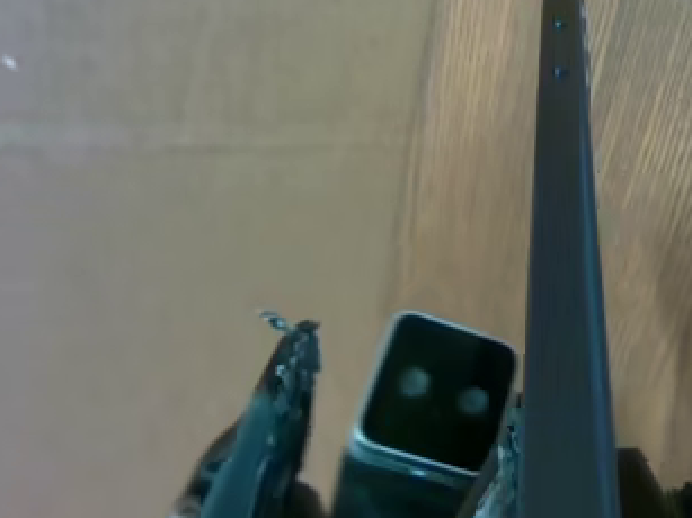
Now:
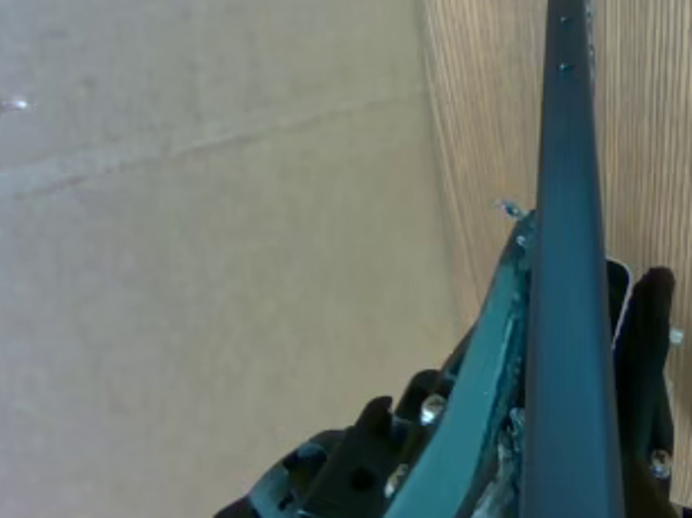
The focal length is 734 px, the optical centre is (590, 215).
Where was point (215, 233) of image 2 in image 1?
[161, 233]
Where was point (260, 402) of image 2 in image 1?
[151, 414]
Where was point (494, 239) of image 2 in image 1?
[441, 304]
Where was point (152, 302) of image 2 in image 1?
[73, 288]
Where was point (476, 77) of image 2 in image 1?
[462, 147]
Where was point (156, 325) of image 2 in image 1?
[70, 312]
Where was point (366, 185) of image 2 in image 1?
[323, 221]
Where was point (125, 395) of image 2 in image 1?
[11, 377]
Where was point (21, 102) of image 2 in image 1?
[10, 61]
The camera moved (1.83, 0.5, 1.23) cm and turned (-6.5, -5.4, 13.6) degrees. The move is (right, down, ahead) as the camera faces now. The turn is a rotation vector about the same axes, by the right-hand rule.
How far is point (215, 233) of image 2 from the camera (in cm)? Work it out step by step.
Match in image 1: (161, 233)
Lens distortion: small
Without the rotation = (161, 233) rotated by (6.5, 5.4, -13.6) degrees = (256, 239)
Disparity in x = 256 - 215 = 41 px
Pixels from centre = 256 - 590 = -334 px
Depth = (focal length * move right - pixels from centre * move ahead) / disparity = (734 * 1.83 - (-334) * 1.23) / 41 = (1343.22 - (-410.82)) / 41 = 1754.04 / 41 = 42.8 cm
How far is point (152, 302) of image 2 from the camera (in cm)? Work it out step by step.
Match in image 1: (73, 288)
Lens distortion: small
Without the rotation = (73, 288) rotated by (6.5, 5.4, -13.6) degrees = (195, 307)
Disparity in x = 195 - 152 = 43 px
Pixels from centre = 195 - 590 = -395 px
Depth = (focal length * move right - pixels from centre * move ahead) / disparity = (734 * 1.83 - (-395) * 1.23) / 43 = (1343.22 - (-485.85)) / 43 = 1829.07 / 43 = 42.5 cm
